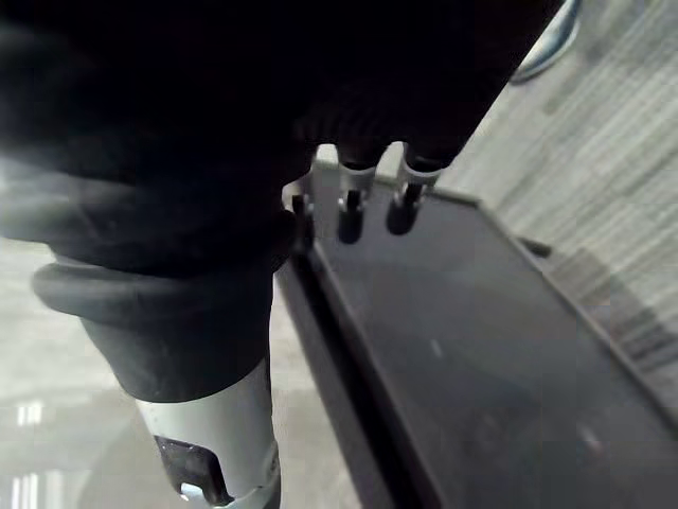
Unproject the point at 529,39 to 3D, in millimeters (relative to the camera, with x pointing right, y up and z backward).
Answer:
(41, 47, -66)

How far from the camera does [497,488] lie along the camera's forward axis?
0.574ft

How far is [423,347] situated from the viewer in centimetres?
22.4

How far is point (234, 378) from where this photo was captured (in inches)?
2.99

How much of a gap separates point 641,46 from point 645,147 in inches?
6.08

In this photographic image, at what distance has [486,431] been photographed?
0.650 feet

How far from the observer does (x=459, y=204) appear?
0.435 metres

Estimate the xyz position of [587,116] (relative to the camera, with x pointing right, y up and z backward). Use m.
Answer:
(0.429, 0.248, -0.530)

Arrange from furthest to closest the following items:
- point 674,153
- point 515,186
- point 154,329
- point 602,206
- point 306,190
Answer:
point 515,186, point 602,206, point 674,153, point 306,190, point 154,329

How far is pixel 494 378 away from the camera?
0.770ft

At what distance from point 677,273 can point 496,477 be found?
0.497 m

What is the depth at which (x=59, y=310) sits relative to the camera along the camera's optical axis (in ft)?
0.197

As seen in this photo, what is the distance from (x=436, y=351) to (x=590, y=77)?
0.594 m

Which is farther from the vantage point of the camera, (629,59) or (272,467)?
(629,59)

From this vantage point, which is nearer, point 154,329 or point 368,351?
point 154,329

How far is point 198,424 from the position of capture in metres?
0.078

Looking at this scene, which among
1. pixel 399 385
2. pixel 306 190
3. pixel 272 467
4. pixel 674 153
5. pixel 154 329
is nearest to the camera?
pixel 154 329

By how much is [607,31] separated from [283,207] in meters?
0.722

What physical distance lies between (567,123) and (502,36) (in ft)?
2.155

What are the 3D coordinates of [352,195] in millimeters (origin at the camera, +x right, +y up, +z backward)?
(12, 36, -165)

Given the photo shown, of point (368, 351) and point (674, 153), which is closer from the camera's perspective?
point (368, 351)

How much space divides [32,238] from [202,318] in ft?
0.097

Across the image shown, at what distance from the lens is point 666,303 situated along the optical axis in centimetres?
45.9
